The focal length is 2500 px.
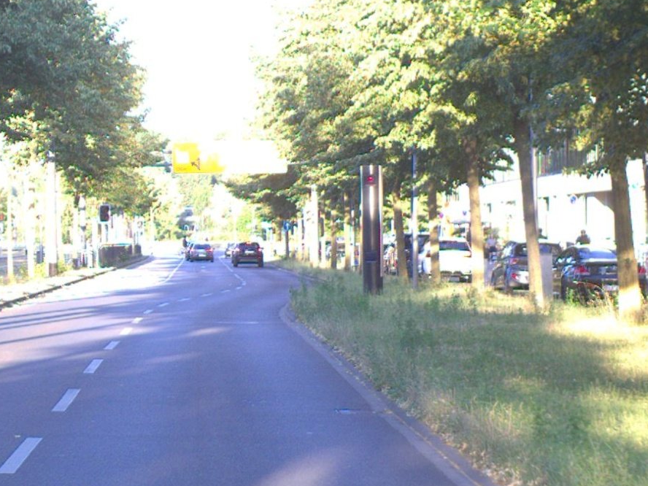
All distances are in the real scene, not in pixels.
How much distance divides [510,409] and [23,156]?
191 ft

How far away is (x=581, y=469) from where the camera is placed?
14.3 meters

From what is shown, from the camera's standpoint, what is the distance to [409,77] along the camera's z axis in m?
53.6

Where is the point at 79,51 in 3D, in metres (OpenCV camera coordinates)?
(-5.52, -4.29, 56.18)

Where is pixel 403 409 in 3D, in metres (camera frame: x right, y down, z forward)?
(0.71, 1.48, 22.42)

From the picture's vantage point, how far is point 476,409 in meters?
19.5

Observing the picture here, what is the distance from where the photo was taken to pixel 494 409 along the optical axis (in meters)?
19.6

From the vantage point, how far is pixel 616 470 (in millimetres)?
13999

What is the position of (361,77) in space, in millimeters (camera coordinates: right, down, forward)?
(813, -3552, 54070)

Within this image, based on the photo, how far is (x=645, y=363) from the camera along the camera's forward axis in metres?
26.9

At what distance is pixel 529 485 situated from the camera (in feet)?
49.6

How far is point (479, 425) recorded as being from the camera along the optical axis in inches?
735

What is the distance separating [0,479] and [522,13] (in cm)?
1029

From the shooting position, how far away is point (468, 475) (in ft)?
53.3
